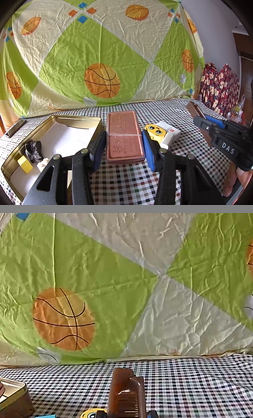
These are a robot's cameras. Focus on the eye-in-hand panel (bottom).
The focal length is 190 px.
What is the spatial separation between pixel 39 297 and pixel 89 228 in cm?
20.1

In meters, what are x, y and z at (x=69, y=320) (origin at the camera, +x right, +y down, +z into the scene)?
(-0.134, 0.007, 0.444)

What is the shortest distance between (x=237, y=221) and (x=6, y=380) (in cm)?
65.9

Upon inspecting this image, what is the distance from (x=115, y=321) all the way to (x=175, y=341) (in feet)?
0.502

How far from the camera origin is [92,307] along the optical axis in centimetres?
44.1

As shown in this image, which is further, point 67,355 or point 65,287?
point 67,355

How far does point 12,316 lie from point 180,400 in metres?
0.443

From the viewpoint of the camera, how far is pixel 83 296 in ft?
1.438

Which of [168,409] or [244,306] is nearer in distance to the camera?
[168,409]

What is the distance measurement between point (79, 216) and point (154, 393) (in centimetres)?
43.0

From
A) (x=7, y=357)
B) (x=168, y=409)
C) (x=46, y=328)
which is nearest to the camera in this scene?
(x=168, y=409)

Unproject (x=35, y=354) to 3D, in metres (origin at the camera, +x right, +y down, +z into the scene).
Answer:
(-0.249, 0.097, 0.478)

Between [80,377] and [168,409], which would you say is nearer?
[168,409]

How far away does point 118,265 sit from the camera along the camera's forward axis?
43.2 centimetres

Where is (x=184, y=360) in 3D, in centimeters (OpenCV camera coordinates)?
(14.2, 10.6, 44.9)

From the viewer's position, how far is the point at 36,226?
0.416 m

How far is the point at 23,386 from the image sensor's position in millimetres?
268

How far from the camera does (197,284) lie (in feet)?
1.430

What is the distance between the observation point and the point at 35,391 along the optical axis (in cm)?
35.5

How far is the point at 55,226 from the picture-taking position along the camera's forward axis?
0.418 meters

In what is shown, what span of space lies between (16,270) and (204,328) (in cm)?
48.9

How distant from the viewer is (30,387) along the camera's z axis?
1.226 feet

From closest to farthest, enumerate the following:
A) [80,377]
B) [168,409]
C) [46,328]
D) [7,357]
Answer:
[168,409] → [80,377] → [46,328] → [7,357]
